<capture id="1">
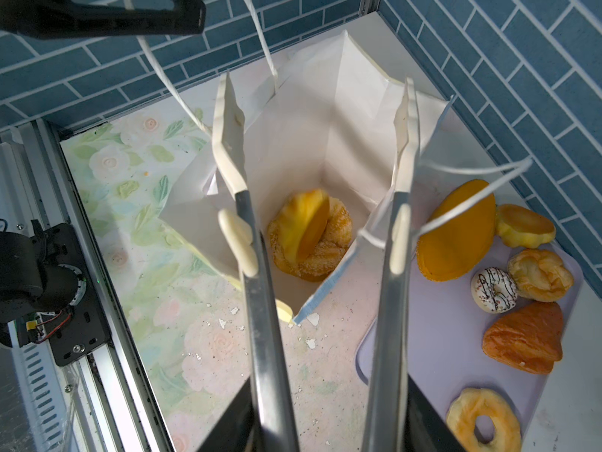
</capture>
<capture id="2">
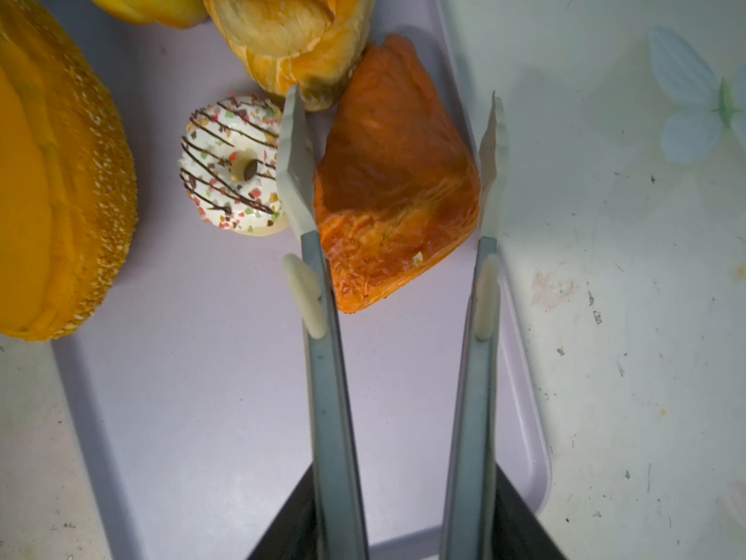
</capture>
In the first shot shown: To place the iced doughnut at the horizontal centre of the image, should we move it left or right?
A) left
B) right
A) left
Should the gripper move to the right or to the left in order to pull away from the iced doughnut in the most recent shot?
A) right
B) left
A) right
